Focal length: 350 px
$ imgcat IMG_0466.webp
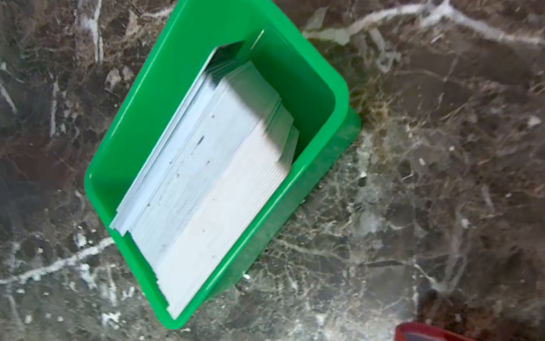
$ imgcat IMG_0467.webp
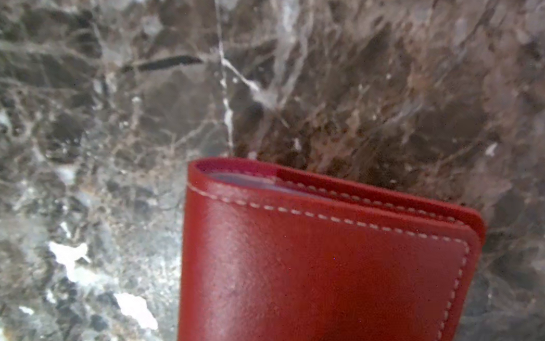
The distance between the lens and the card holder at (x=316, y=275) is 7.9 cm.
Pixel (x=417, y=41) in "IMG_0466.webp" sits 14.7 cm from the camera.
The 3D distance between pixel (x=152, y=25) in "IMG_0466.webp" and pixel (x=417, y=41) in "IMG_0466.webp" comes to 17.2 cm.
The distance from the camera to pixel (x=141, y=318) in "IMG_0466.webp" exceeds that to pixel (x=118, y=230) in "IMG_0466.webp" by 5.6 cm.
